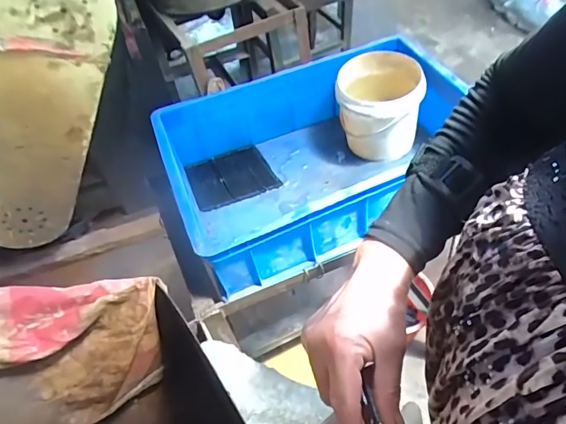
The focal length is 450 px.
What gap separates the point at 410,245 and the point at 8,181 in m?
1.233

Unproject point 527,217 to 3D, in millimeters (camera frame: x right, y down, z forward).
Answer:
(133, 3, 236)

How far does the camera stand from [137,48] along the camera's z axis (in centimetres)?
132.7

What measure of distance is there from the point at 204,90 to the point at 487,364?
126.8cm

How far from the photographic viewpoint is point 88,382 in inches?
19.83

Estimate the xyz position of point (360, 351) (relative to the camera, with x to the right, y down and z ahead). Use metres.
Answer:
(0.054, 0.098, 0.313)

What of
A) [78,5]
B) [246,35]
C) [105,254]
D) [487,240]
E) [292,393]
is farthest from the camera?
[105,254]

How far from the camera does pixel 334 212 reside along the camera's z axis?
0.667m

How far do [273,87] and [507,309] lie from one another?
0.687 m

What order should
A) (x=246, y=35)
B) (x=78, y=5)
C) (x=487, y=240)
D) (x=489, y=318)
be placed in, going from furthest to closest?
(x=246, y=35), (x=78, y=5), (x=487, y=240), (x=489, y=318)

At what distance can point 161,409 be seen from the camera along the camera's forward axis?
23.44 inches

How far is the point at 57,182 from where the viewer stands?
133.3cm

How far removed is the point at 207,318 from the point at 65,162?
32.88 inches

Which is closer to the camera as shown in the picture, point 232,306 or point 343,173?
point 232,306

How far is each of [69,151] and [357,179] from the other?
32.95 inches

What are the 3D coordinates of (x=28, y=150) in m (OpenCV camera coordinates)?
(-0.648, -0.158, 1.212)

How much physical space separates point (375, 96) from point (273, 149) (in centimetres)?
24.3

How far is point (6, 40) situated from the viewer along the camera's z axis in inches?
40.46

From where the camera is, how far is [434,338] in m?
0.270

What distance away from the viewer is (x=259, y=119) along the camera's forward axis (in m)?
0.871

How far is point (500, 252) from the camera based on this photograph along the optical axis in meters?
0.232

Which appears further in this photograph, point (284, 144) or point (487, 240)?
point (284, 144)

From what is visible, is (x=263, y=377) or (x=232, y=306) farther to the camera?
(x=232, y=306)
